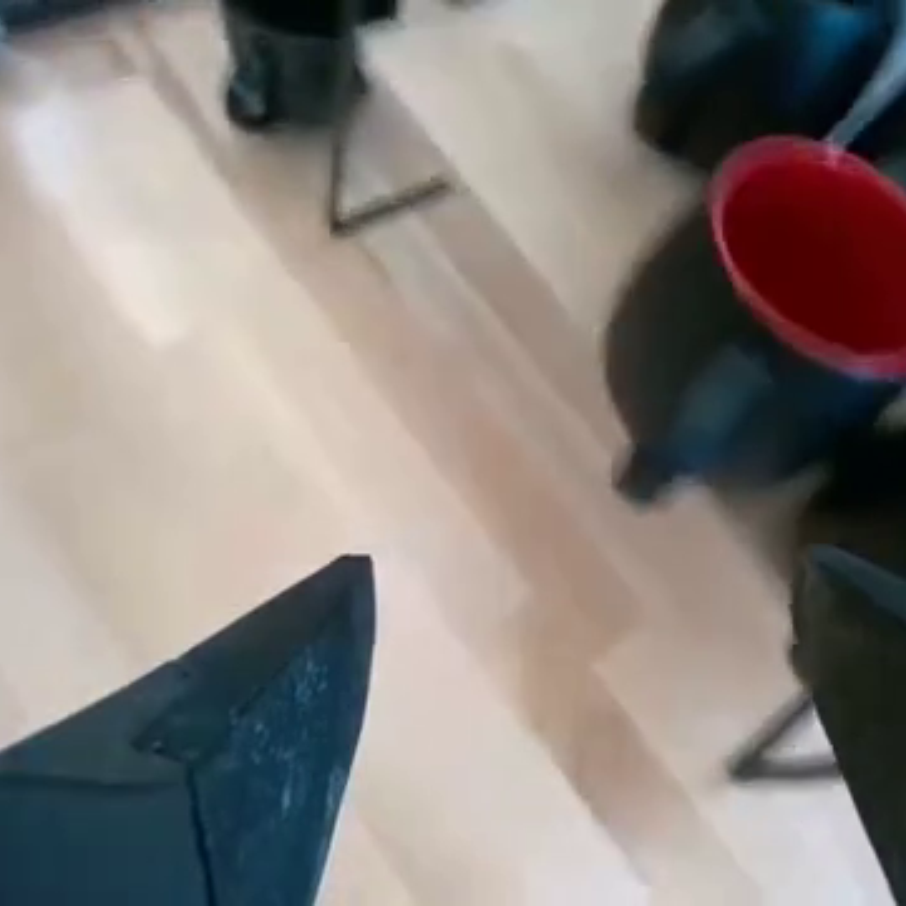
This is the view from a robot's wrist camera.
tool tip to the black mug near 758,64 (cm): 30.4
